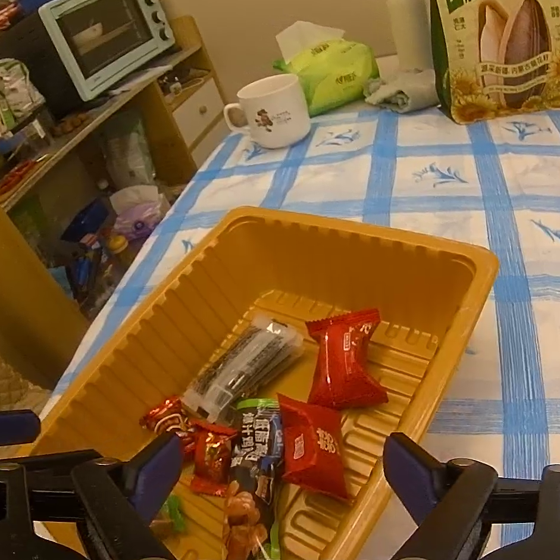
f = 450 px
To grasp the red candy @ (312, 428), the gripper must open about 0.032 metres.
The depth at the large sunflower-seed bag @ (497, 6) is 0.363 metres.
Of the red candy @ (312, 428) and the orange tray @ (291, 267), the one nearer the lens is the red candy.
